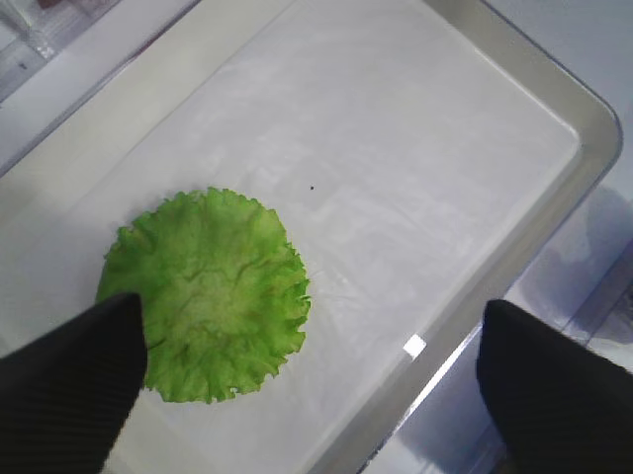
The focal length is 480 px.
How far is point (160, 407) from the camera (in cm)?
27.2
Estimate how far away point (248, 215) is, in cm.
27.3
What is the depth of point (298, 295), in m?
0.264
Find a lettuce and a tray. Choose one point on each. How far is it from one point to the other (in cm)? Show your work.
Lettuce: at (214, 267), depth: about 27.0 cm
Tray: at (445, 145), depth: about 31.2 cm
Offset in the image plane: about 15.9 cm
Depth offset = 31.2 - 27.0 = 4.2 cm
Distance = sqrt(offset in the image plane^2 + depth offset^2) = sqrt(15.9^2 + 4.2^2) = 16.4 cm
